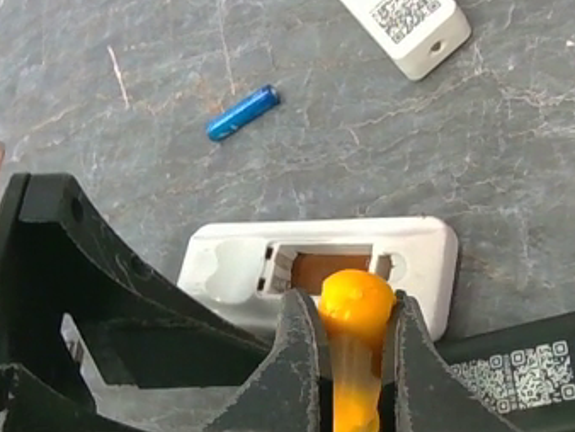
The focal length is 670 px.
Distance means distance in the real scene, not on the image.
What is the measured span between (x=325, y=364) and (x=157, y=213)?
268mm

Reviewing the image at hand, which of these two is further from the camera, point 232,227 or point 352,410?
point 232,227

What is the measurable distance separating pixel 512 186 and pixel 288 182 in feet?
0.365

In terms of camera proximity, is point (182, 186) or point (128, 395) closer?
point (128, 395)

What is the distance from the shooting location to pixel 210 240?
30.5cm

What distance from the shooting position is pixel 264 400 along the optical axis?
9.3cm

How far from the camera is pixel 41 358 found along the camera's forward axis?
0.209m

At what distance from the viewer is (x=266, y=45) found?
0.369 m

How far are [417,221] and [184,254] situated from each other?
139 millimetres

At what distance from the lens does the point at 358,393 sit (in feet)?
0.438

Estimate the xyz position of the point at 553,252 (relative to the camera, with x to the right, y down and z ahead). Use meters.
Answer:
(0.094, 0.013, 0.226)

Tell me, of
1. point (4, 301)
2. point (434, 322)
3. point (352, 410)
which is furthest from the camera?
point (434, 322)

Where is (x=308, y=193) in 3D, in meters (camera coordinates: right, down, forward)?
(0.010, -0.010, 0.307)

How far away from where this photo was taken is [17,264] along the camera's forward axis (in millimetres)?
197

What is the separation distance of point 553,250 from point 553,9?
108 millimetres

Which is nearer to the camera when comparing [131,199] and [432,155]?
[432,155]

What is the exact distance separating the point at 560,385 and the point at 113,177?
0.288 m

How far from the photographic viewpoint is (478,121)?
267 mm

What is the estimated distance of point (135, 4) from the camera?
0.471 meters

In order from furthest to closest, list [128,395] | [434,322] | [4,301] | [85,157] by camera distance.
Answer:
[85,157], [128,395], [434,322], [4,301]

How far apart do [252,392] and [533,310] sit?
0.510 feet

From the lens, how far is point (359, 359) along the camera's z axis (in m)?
0.129

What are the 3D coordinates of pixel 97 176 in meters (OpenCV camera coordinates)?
(-0.112, -0.024, 0.413)
